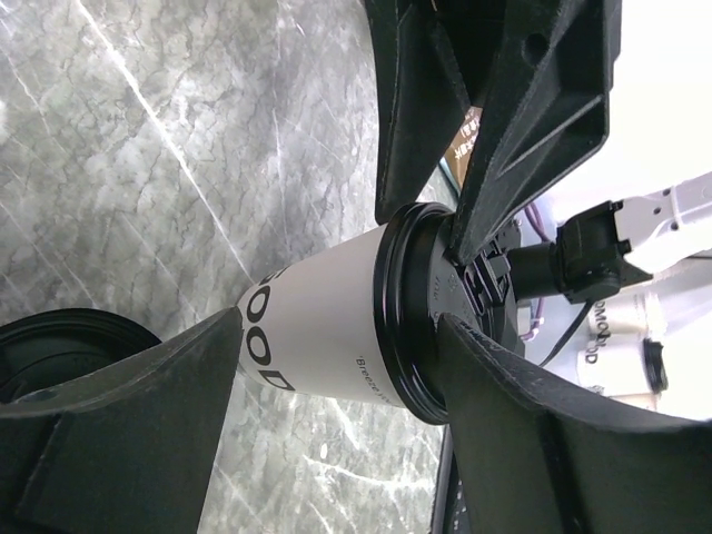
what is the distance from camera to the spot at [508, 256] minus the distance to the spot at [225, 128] About 26.5 cm further away.
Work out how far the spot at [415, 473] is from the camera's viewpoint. It's 32.7 cm away.
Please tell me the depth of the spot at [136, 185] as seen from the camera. Depth: 20.0 cm.
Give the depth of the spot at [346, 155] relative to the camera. The camera is 33.2 cm from the spot at [346, 155].
